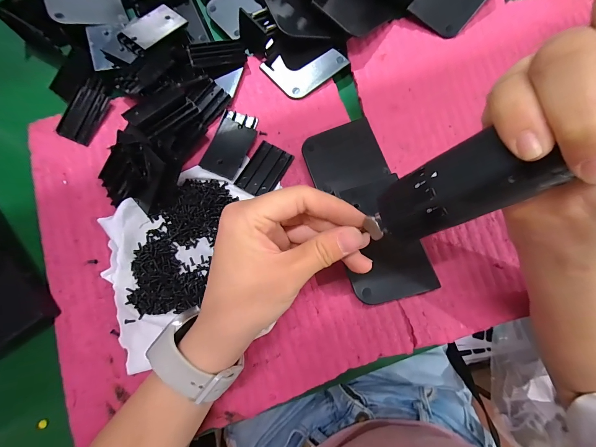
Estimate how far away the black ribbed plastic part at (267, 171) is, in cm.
27.9
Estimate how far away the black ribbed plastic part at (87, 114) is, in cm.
29.0
